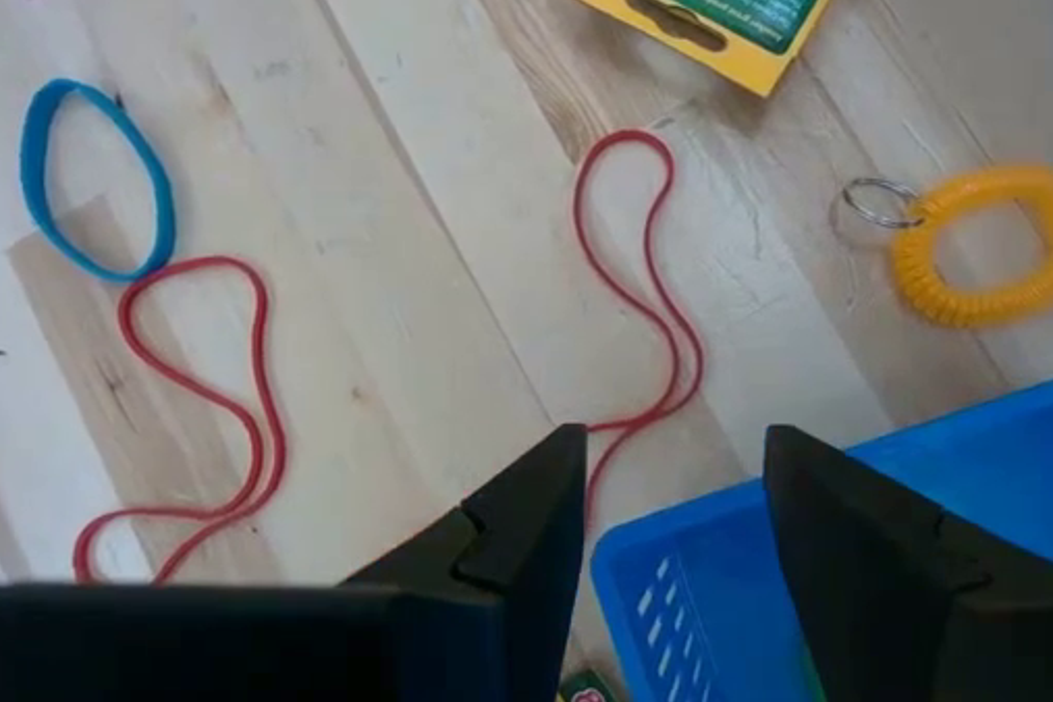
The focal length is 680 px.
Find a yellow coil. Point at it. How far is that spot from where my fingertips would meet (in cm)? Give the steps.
Where the fingertips would meet: at (680, 451), depth ≈ 10.9 cm
Yellow coil: at (956, 308), depth ≈ 19.4 cm
Ahead = object depth - fingertip depth = 19.4 - 10.9 = 8.5 cm
Right of the fingertips ≈ 8.8 cm
Down from the fingertips ≈ -2.6 cm
Distance = √(ahead² + right² + down²) = √(8.5² + 8.8² + (-2.6)²) = 12.5 cm
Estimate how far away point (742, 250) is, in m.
0.205
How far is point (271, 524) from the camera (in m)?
0.208
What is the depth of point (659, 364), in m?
0.204
